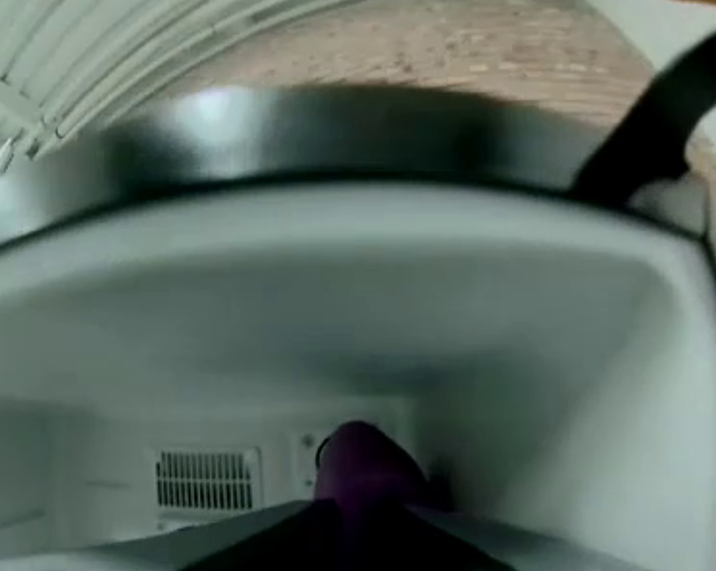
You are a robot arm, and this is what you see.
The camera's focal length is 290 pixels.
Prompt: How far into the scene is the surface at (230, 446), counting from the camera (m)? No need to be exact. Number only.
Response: 0.20

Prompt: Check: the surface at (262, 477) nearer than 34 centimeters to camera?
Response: yes

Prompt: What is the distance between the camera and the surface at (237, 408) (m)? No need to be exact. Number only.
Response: 0.21

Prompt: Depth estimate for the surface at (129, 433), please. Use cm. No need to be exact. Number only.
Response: 20

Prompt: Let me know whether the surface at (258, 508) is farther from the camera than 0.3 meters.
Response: no

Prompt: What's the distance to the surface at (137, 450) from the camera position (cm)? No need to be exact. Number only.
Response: 19

